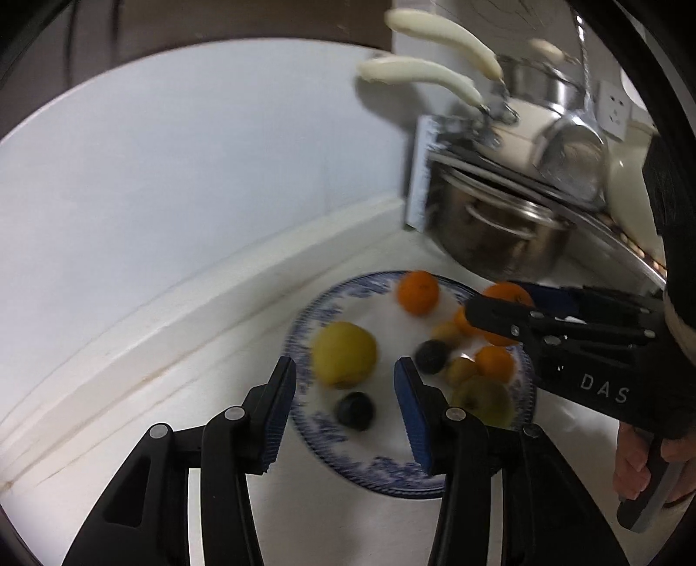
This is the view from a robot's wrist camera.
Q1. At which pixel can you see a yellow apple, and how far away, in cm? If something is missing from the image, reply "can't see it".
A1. (344, 355), 17.1cm

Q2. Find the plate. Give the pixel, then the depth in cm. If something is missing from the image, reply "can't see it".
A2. (392, 475), 13.7cm

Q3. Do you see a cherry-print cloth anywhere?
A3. No

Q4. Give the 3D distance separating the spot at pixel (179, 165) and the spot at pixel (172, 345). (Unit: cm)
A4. 14.6cm

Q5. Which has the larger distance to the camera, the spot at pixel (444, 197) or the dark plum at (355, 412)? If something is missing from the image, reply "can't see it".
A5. The spot at pixel (444, 197)

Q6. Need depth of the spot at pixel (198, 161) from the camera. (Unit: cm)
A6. 15.1cm

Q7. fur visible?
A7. No

